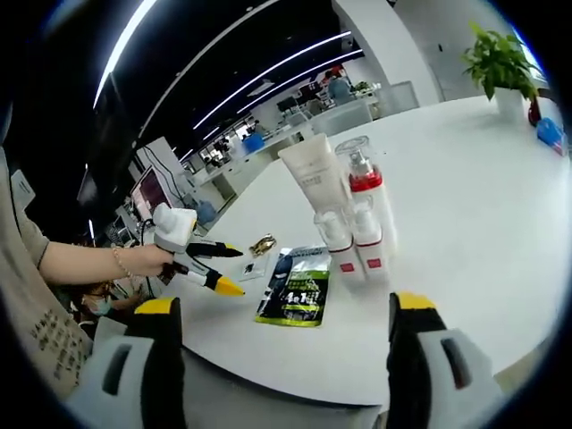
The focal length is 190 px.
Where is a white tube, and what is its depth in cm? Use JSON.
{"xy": [310, 160], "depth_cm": 19.9}
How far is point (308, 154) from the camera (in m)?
0.195
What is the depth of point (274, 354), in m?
0.193
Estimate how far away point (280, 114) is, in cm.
507.5
